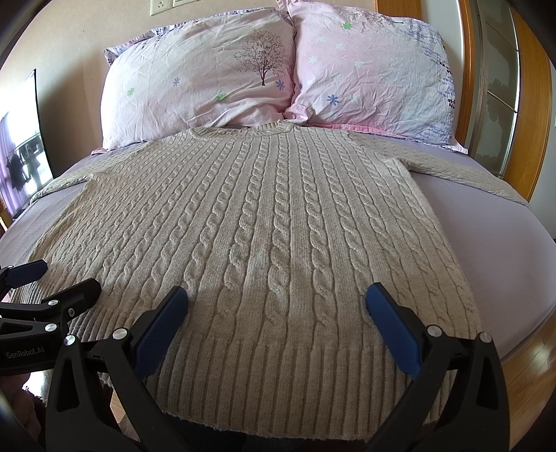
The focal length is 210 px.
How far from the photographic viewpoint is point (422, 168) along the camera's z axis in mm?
254

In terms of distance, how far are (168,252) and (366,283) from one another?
0.445 feet

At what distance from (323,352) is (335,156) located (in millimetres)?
255

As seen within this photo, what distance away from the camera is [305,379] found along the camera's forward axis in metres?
0.08

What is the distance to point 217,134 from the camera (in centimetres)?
38.7

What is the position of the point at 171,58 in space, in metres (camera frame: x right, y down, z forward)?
(-0.235, -0.374, 0.323)

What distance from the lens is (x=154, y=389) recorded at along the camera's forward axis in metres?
0.07

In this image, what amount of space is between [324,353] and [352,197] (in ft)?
0.48

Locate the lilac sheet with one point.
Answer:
(487,222)

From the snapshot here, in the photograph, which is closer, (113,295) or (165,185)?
(113,295)

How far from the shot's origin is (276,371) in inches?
3.21

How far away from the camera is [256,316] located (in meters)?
0.10

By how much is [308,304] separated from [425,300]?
0.07 m

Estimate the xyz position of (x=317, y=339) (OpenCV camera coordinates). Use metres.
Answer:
(0.020, 0.056, 0.094)

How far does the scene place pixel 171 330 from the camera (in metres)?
0.08

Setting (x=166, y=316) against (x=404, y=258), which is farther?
(x=404, y=258)

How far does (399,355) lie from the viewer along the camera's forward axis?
6.3 centimetres

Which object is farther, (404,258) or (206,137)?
(206,137)
